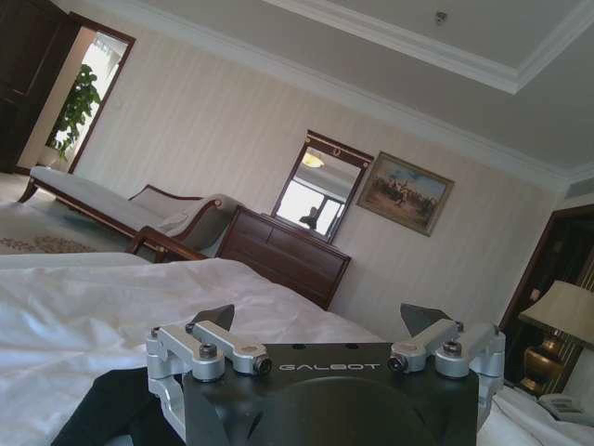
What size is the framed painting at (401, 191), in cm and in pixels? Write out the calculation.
Actual size ≈ 78.0 cm
Opposite edges: (369, 177), (442, 209)
Size in pixels = √((442 − 369)² + (209 − 177)²) = 80 px
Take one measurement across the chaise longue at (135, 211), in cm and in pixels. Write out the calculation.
Actual size ≈ 190.2 cm
Opposite edges: (23, 194), (227, 225)
Size in pixels = √((227 − 23)² + (225 − 194)²) = 206 px
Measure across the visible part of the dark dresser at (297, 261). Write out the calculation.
Actual size ≈ 111.1 cm
Opposite edges: (229, 228), (339, 282)
Size in pixels = √((339 − 229)² + (282 − 228)²) = 123 px
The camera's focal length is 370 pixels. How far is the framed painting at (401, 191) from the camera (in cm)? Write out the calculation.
Distance = focal length × actual size ÷ size in pixels = 370 × 78.0 ÷ 80 = 360.8 cm
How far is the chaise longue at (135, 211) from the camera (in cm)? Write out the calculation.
Distance = focal length × actual size ÷ size in pixels = 370 × 190.2 ÷ 206 = 341.6 cm
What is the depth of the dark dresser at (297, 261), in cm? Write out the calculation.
Distance = focal length × actual size ÷ size in pixels = 370 × 111.1 ÷ 123 = 334.2 cm
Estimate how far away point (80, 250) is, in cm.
285.6
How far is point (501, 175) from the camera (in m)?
3.536
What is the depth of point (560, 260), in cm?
319.4
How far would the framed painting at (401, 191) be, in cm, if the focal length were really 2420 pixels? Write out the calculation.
Distance = focal length × actual size ÷ size in pixels = 2420 × 78.0 ÷ 80 = 2359.5 cm
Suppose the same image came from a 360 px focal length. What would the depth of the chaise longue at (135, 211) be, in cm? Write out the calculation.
Distance = focal length × actual size ÷ size in pixels = 360 × 190.2 ÷ 206 = 332.4 cm
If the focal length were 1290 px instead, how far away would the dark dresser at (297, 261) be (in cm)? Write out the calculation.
Distance = focal length × actual size ÷ size in pixels = 1290 × 111.1 ÷ 123 = 1165.2 cm
